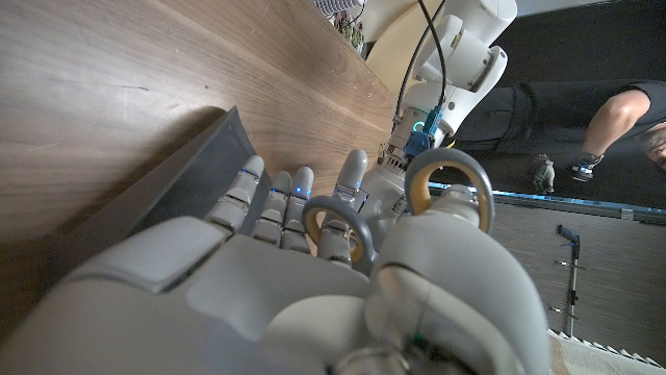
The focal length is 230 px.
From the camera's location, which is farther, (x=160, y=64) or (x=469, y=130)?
(x=469, y=130)

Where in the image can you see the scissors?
(418, 188)

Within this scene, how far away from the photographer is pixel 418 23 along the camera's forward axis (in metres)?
1.567

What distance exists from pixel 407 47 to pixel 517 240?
4.933 feet

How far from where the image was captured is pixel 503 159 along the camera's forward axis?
1619mm

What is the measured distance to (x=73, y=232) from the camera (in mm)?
143

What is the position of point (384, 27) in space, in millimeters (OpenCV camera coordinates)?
(347, -1135, 1697)

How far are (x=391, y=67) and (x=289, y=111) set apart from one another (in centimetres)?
178.7

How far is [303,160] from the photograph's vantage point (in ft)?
1.144

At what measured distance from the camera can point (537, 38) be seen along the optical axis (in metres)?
1.555

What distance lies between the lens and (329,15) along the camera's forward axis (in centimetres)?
111.4

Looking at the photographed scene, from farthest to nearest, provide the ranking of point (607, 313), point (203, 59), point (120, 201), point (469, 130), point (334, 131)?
1. point (607, 313)
2. point (469, 130)
3. point (334, 131)
4. point (203, 59)
5. point (120, 201)

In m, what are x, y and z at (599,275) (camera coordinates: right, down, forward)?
(1.644, 0.464, 1.449)

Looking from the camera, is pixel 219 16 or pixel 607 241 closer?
pixel 219 16

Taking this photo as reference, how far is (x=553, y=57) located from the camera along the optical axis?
1514mm

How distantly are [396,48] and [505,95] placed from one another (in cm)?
91.2

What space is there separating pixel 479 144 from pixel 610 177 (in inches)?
41.20

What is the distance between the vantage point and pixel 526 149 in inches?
46.48
